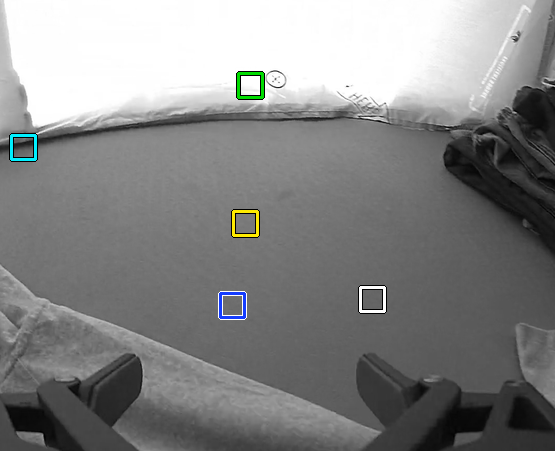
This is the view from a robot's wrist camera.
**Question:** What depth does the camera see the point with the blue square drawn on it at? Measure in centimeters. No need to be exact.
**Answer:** approx. 30 cm

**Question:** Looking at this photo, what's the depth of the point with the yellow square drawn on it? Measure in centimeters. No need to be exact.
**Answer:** approx. 37 cm

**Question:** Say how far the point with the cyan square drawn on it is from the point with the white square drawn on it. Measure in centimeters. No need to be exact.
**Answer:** approx. 50 cm

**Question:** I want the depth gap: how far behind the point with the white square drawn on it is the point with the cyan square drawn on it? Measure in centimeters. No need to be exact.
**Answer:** approx. 15 cm

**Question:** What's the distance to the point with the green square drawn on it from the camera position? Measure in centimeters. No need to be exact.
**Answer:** approx. 55 cm

